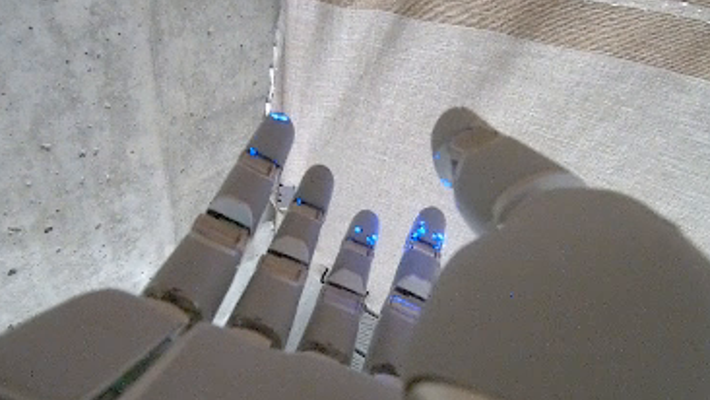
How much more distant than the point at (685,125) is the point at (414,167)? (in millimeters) around 200mm
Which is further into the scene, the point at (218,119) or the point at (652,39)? the point at (218,119)
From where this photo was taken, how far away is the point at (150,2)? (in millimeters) around 529mm
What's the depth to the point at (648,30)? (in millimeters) around 478mm
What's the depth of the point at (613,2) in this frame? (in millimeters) around 485mm
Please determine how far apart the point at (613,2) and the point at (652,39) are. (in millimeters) around 55mm
